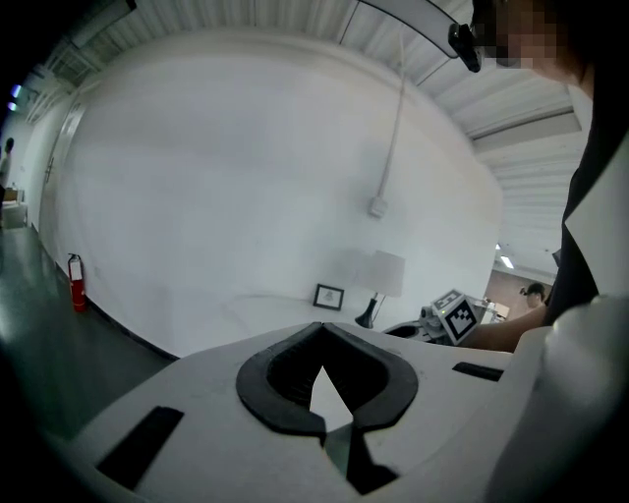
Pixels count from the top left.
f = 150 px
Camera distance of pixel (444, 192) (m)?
Somewhere near 0.854 m.
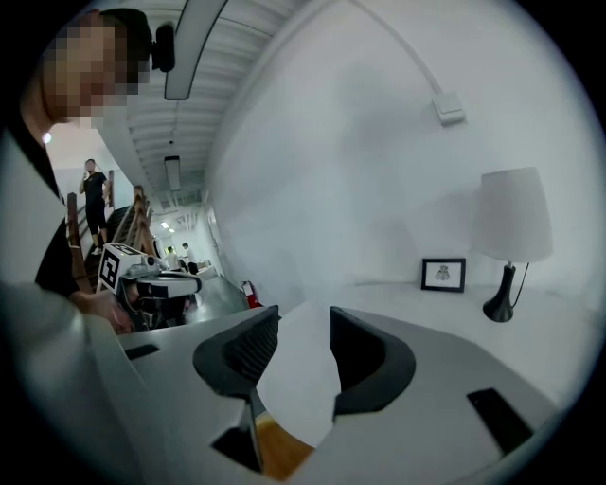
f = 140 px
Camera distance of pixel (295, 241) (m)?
Somewhere near 0.920 m.
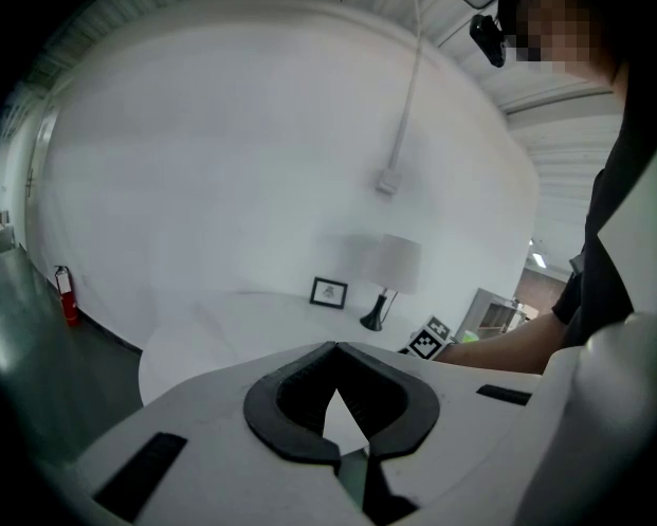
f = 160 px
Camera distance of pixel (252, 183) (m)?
Somewhere near 0.550 m.
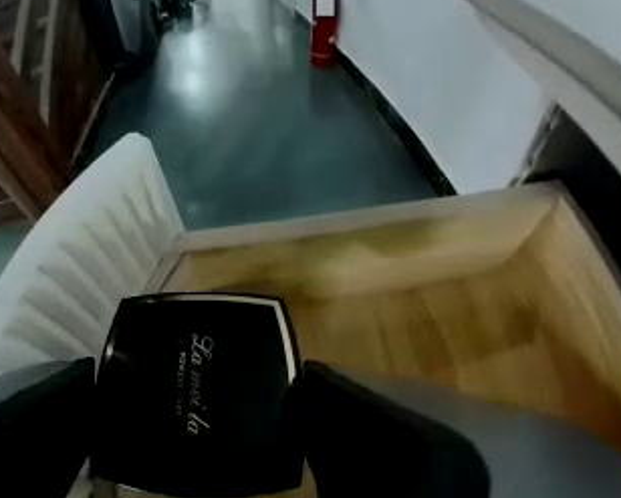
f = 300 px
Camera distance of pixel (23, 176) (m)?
Somewhere near 0.540 m.
